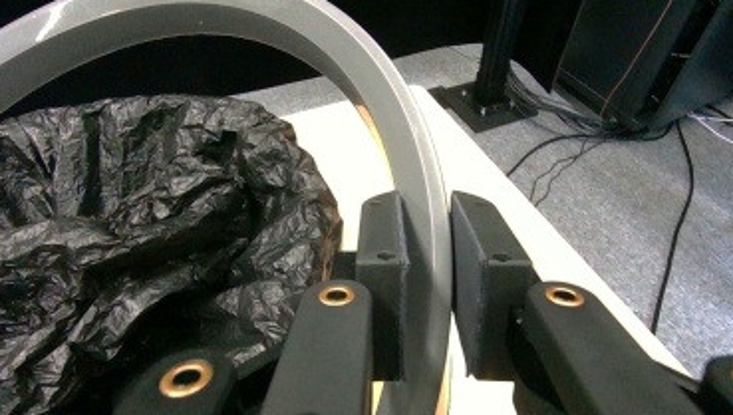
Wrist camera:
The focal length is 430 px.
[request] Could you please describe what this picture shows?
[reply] A dark two-fingered gripper is holding the edge of a large grey ring beside some crumpled black plastic, with a pale surface, a grey floor and loose cables behind.
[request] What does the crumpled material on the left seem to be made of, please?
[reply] It seems to be made of thin plastic.
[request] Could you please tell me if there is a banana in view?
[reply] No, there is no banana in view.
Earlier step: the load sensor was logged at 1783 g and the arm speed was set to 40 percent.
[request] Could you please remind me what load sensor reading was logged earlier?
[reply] 1783 g
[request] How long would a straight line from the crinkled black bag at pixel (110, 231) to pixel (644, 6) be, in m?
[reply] about 1.54 m
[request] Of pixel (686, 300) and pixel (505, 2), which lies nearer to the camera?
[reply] pixel (686, 300)
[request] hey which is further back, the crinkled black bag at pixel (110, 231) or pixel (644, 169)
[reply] pixel (644, 169)
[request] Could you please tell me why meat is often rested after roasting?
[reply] Resting helps the meat keep its juices when it is cut.
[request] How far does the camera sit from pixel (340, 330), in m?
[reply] about 0.06 m
